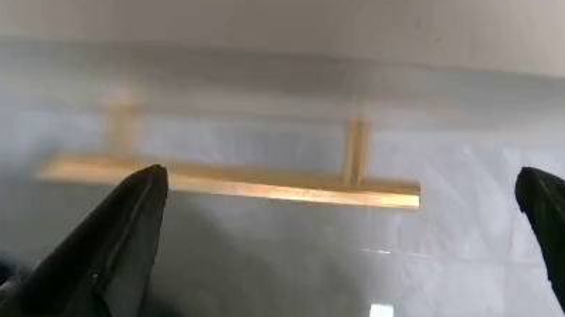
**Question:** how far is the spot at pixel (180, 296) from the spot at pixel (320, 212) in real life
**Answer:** 224 mm.

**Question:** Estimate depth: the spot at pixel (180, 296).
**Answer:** 627 mm.

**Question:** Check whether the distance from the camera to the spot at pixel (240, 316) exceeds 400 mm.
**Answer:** Yes.

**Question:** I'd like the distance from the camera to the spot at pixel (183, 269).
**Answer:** 626 mm.

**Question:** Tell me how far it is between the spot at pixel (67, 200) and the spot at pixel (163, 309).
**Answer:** 195 mm.

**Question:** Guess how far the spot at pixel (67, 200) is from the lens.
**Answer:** 632 mm.

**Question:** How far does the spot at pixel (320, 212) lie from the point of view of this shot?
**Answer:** 599 mm.

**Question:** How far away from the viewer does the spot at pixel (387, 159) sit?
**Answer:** 593 mm.

